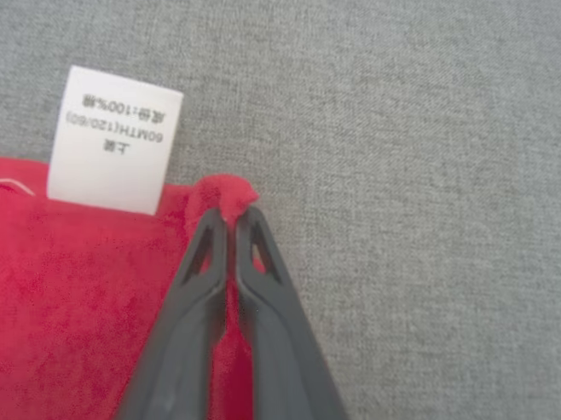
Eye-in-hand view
**Give three numbers, x, y, z, in inches: the position of the white label relative to the camera, with axes x forward, y left, z up.**
(3.6, 1.1, 0.8)

